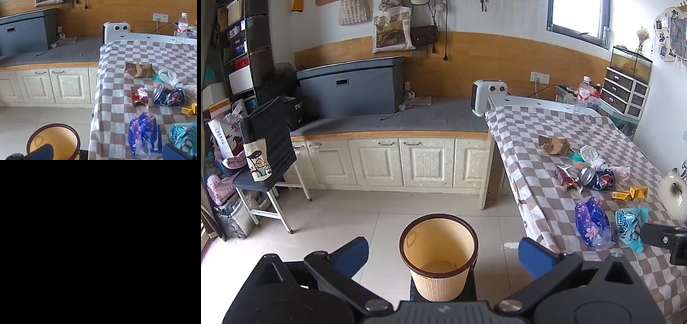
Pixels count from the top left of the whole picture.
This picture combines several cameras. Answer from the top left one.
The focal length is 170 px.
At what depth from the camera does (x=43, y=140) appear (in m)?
0.768

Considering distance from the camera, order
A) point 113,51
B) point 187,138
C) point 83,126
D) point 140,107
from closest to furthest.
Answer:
1. point 187,138
2. point 140,107
3. point 113,51
4. point 83,126

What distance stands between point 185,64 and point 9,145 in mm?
1430

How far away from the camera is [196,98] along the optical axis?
1.739 ft

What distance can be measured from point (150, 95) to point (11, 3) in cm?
185.9

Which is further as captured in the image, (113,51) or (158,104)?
(113,51)

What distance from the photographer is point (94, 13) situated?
5.486ft

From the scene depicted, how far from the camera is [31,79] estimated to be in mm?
1466

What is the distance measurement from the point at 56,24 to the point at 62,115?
0.927 m

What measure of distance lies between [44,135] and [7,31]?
1164mm

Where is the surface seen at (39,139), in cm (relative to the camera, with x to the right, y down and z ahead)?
(-28.9, 27.6, 74.9)

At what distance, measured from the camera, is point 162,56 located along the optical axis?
82.8cm

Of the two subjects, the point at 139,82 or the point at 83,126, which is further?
the point at 83,126

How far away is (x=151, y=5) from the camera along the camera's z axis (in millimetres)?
1579

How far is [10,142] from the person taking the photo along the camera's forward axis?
1269 mm

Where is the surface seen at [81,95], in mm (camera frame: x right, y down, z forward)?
(-158, 141, 1532)

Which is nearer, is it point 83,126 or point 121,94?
point 121,94

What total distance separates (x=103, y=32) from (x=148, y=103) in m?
1.025

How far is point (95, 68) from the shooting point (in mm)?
1368

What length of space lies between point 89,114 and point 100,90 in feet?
3.252

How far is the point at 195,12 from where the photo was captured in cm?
154.0

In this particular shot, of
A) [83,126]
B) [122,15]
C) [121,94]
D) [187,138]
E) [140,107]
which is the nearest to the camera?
[187,138]

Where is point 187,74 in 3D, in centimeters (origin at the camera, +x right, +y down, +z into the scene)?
(38.5, -3.3, 67.2)
